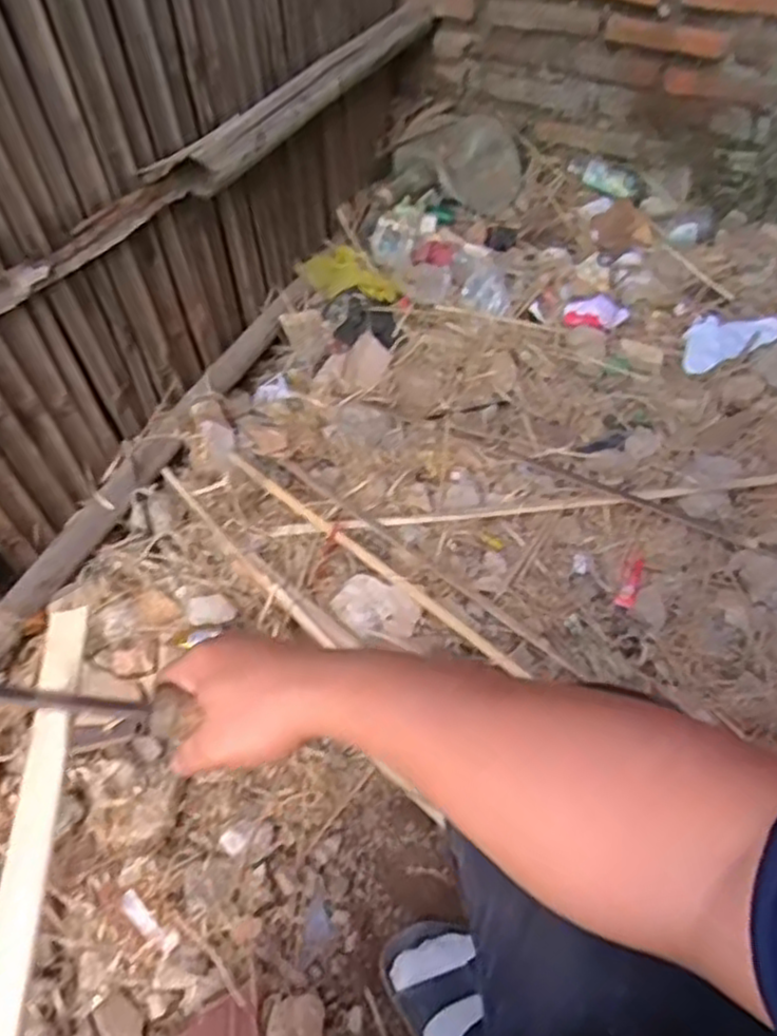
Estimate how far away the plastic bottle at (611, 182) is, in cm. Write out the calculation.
Edge pixels: (567, 166), (645, 191)
Actual size ≈ 16.3 cm
Size in the image = √((645 - 567)² + (191 - 166)²) = 82 px
Focal length ≈ 760 px
Distance = focal length · actual size / size in the image = 760 · 16.3 / 82 = 151.1 cm
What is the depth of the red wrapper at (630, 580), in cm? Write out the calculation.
Edge pixels: (640, 557), (621, 608)
Actual size ≈ 7.0 cm
Size in the image = √((640 - 621)² + (608 - 557)²) = 54 px
Distance = focal length · actual size / size in the image = 760 · 7.0 / 54 = 98.5 cm
